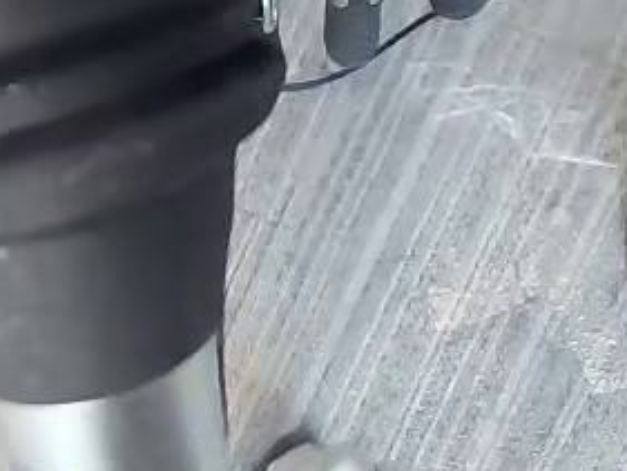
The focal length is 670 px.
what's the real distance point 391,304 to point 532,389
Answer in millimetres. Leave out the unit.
142
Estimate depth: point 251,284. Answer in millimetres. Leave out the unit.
609
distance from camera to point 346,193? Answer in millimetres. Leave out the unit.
609
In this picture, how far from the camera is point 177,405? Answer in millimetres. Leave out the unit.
71
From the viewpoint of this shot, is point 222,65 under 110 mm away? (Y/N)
Y
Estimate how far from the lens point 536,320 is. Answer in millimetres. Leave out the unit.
645
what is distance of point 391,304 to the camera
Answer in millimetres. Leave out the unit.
628
